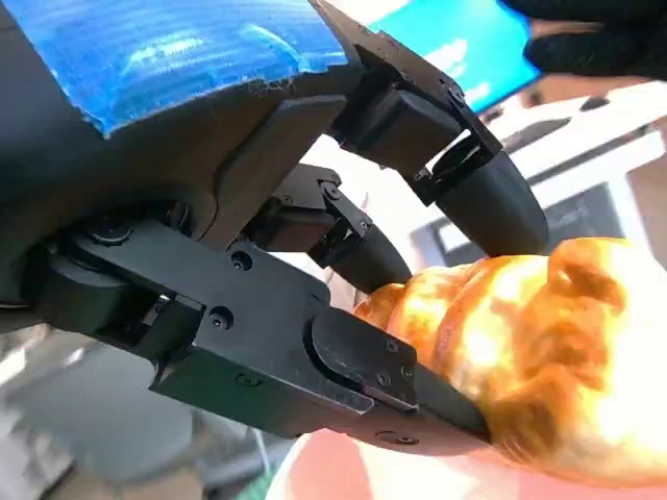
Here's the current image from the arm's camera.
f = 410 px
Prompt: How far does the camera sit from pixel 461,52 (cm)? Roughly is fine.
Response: ~97 cm

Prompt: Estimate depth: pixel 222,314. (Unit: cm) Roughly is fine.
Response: ~7 cm

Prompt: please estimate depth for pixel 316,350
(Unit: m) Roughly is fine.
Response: ~0.07 m

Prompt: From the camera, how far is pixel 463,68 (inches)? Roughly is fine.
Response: ~38 in

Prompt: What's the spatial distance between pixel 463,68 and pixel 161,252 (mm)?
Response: ~1070 mm

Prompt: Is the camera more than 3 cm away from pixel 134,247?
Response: Yes

